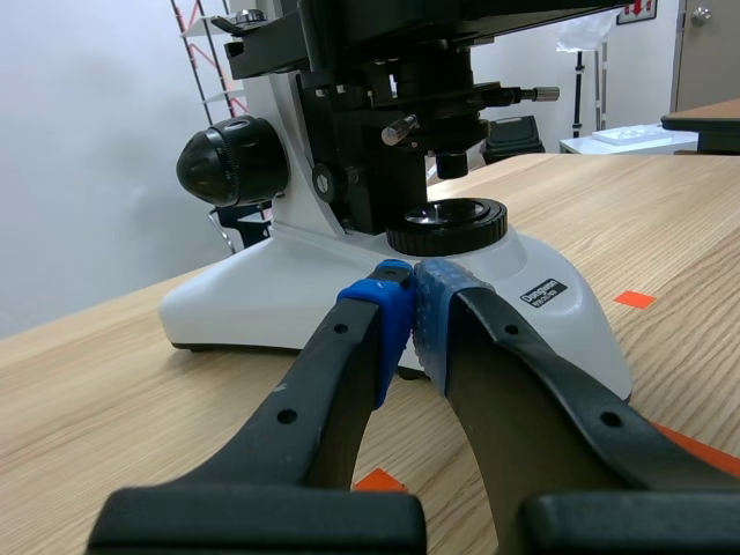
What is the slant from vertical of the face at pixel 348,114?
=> 4 deg
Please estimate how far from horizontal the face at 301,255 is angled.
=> 25 deg
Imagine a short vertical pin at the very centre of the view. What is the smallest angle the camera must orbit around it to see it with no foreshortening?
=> 23 deg
